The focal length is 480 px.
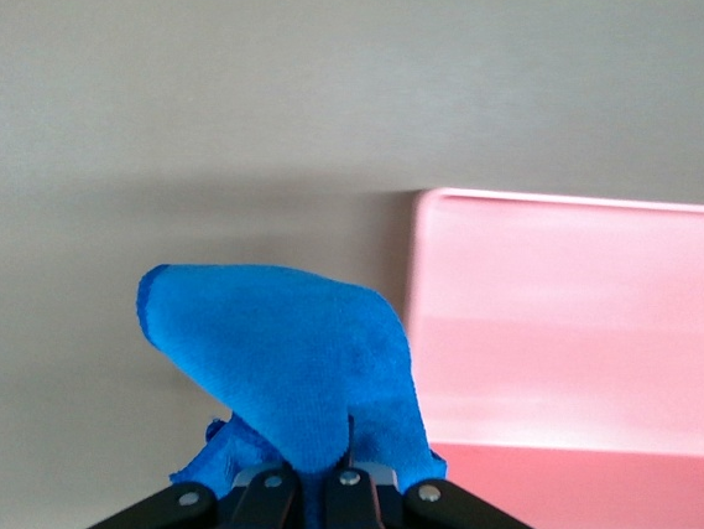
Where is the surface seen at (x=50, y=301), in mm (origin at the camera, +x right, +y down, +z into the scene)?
(-254, 31, 400)

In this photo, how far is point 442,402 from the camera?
0.415 metres

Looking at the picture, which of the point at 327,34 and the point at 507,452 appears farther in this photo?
the point at 507,452

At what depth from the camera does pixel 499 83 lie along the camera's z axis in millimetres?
352

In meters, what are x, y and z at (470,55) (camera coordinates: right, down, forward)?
(0.087, -0.153, 0.348)

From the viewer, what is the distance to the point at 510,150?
363mm

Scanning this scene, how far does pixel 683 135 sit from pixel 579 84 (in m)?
0.091

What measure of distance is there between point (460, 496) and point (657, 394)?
393 mm

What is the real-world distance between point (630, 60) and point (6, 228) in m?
0.499

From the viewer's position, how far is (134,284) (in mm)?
395

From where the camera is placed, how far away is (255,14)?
1.124ft

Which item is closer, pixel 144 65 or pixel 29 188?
pixel 144 65

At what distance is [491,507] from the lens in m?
0.104

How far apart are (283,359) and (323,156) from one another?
0.241 m

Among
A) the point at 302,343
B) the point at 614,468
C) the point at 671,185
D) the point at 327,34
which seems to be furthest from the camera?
the point at 614,468

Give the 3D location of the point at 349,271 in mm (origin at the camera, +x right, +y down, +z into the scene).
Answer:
(-2, 6, 389)

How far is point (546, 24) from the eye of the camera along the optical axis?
342mm

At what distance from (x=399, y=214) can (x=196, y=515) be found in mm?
297

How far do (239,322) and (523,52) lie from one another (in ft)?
0.986

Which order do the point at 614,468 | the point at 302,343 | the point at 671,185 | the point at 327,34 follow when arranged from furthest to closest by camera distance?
the point at 614,468 → the point at 671,185 → the point at 327,34 → the point at 302,343

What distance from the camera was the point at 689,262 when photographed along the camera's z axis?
380mm

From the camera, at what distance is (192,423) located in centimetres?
42.7

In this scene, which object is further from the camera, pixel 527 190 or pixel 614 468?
pixel 614 468
